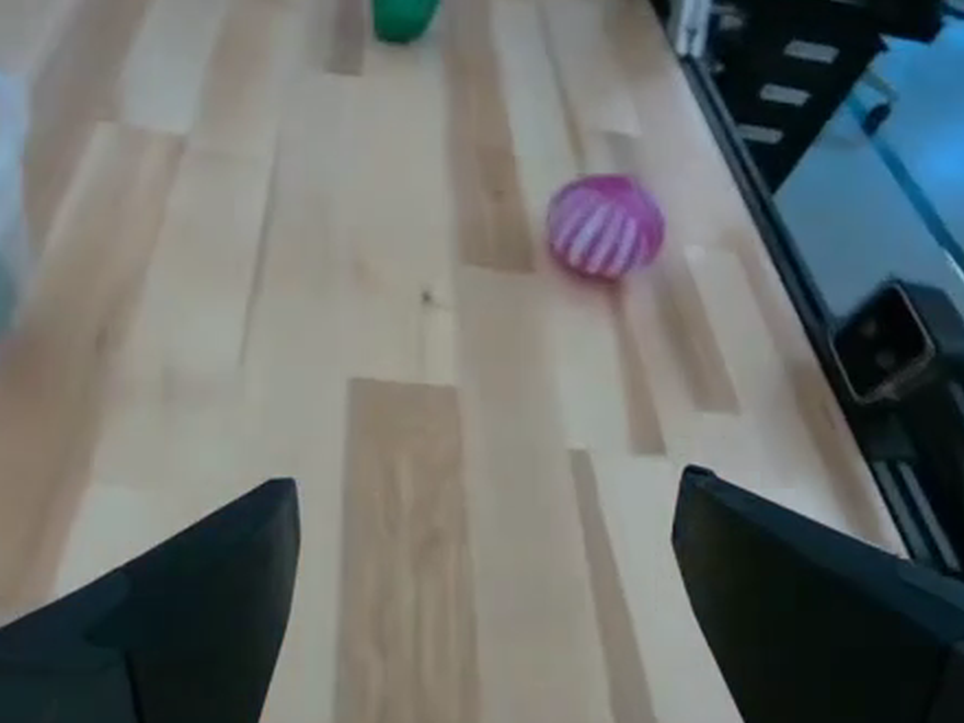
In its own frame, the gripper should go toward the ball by 7.6 cm right and 1.3 cm up.
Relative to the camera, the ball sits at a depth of 32.8 cm.
